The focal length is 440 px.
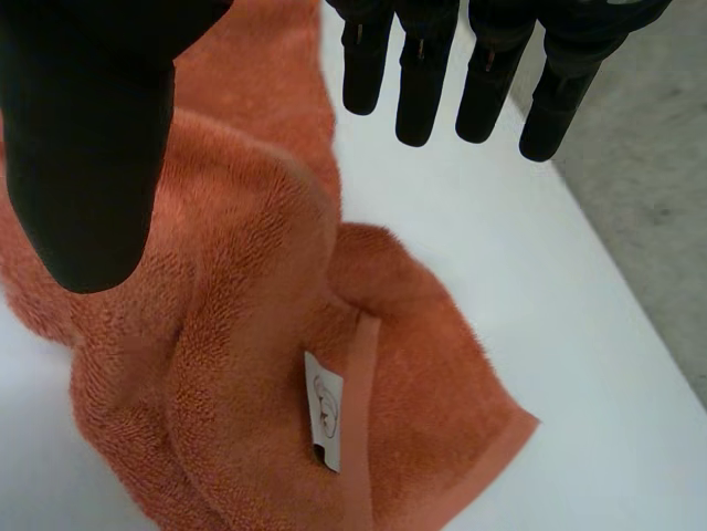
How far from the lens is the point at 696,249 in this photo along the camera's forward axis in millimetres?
491

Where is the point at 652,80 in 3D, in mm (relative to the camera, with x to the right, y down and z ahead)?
(352, -211, 501)

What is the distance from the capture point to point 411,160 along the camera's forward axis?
1.334ft

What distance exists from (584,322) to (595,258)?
0.401ft

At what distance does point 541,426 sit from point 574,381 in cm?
7.5

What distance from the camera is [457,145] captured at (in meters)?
0.467

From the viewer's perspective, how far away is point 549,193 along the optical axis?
21.15 inches

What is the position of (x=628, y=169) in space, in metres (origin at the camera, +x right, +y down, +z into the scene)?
(0.343, -0.113, 0.531)

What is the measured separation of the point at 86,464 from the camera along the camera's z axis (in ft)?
0.676

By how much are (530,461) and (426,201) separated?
0.223 meters

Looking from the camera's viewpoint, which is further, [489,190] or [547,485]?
[489,190]

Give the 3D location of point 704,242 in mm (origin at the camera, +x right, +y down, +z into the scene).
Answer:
(399, -21, 485)

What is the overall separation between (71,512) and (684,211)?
0.617 m

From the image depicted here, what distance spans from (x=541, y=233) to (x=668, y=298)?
19.0 centimetres

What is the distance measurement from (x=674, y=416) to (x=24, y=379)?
566 millimetres

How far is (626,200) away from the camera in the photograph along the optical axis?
0.536 meters

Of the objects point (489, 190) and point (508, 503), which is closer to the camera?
point (508, 503)

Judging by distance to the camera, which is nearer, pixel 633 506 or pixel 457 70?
pixel 633 506

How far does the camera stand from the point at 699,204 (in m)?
0.484

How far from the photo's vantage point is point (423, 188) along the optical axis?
39.7cm

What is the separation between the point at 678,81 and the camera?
483 mm
